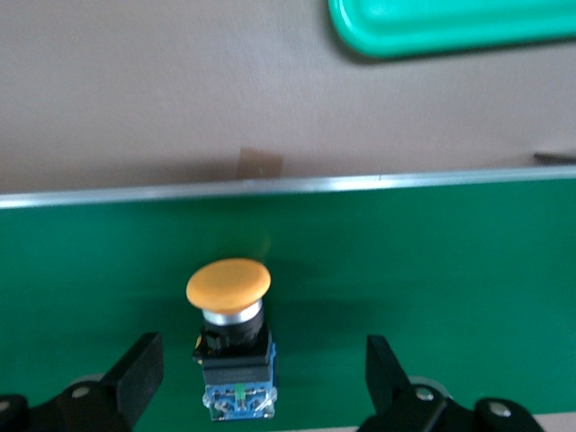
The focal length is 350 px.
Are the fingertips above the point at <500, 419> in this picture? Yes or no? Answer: Yes.
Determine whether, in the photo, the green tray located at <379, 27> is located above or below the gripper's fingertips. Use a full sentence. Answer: The green tray located at <379, 27> appears above the gripper's fingertips in the photo.
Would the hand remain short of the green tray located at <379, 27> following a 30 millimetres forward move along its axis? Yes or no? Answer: yes
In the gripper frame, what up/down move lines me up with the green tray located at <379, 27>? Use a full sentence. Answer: In the end effector's frame, the vertical correction needed to align with the green tray located at <379, 27> is 0.164 metres up.
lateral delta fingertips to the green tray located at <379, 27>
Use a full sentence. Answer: In the left-right direction, the green tray located at <379, 27> is displaced from the claw by 0.063 metres to the right.
